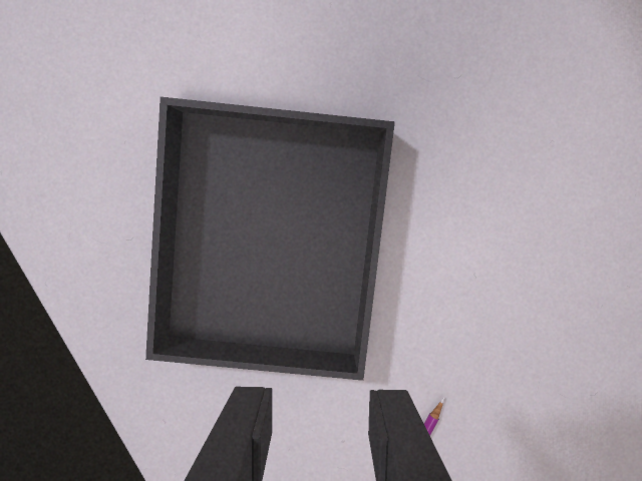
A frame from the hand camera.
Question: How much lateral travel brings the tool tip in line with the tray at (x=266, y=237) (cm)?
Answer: left 4.1

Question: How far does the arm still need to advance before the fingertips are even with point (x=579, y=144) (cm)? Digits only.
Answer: 24.4

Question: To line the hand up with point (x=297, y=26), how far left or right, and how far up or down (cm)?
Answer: left 1.8; up 15.1

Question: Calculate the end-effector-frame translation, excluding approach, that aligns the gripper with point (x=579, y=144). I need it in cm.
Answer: right 18.0; up 7.2

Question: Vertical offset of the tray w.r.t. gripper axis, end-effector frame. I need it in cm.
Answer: up 0.6

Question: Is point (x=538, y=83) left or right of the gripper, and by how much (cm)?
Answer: right 14.8

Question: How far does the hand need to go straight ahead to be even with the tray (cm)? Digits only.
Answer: 23.7

